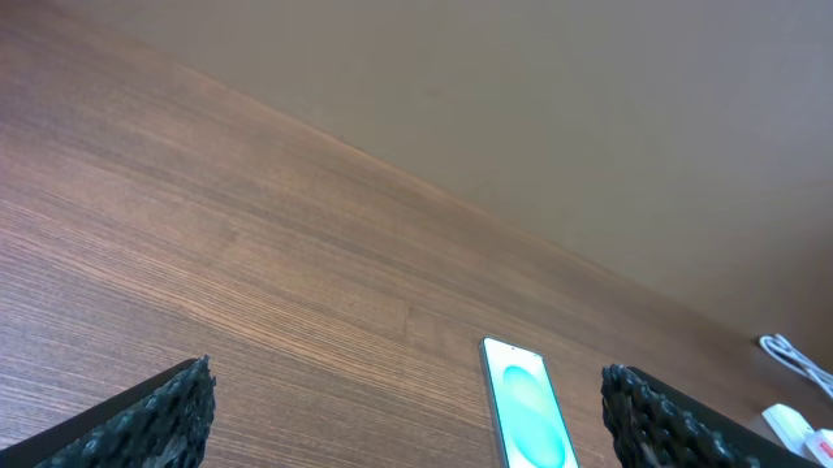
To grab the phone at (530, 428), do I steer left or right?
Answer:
right
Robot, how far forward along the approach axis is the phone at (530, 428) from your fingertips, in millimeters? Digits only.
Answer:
161
